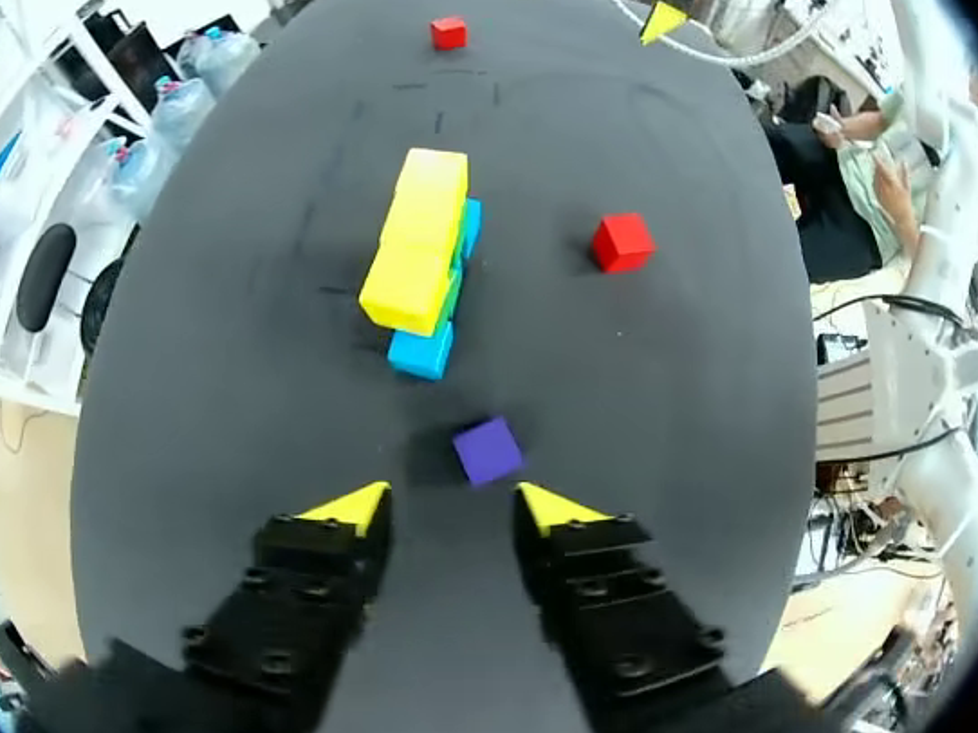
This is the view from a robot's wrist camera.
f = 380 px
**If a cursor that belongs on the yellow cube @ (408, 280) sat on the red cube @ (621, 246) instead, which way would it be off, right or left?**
Right

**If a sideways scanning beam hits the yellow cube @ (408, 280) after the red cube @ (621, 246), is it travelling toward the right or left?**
Left

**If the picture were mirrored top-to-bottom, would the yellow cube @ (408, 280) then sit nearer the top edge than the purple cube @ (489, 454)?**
No

